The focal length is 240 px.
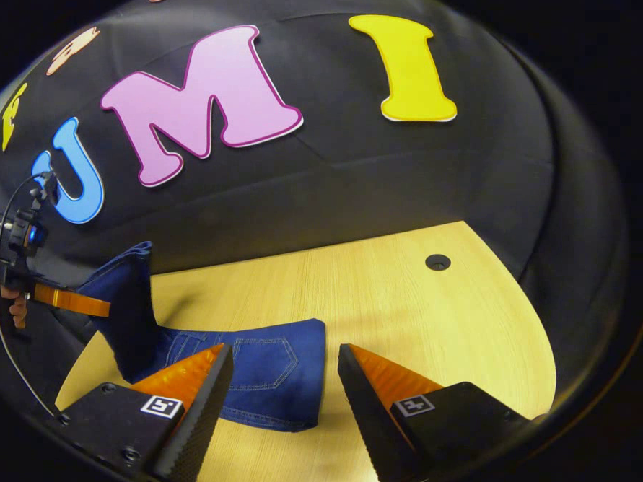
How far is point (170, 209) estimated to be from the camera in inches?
17.48

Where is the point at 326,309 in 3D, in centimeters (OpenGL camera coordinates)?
(1.2, -13.8, -39.4)

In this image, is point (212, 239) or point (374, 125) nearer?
point (374, 125)

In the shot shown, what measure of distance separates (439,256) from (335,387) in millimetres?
340

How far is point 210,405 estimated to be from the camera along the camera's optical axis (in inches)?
2.74

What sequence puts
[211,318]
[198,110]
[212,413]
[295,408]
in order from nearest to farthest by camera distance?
[212,413], [295,408], [198,110], [211,318]

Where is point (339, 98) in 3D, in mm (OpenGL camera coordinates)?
(46, 277, -329)

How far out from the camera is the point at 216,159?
382 mm

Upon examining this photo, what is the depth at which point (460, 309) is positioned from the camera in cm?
31.7

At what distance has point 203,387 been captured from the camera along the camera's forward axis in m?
0.076

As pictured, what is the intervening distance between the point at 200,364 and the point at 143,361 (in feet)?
1.187

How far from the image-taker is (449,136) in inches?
14.58

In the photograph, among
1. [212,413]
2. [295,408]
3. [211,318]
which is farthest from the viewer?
[211,318]

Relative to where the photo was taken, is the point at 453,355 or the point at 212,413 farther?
the point at 453,355

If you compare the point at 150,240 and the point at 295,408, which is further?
the point at 150,240

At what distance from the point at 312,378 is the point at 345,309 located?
153 millimetres

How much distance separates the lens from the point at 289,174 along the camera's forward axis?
16.60 inches

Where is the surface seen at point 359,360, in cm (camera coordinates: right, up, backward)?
(2.6, -7.9, -12.0)

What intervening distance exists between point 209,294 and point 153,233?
0.241 metres

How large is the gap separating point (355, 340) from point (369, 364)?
0.750ft

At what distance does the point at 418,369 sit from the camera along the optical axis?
0.823 ft

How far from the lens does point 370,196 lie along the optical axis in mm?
464

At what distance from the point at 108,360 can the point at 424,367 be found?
28.28 inches
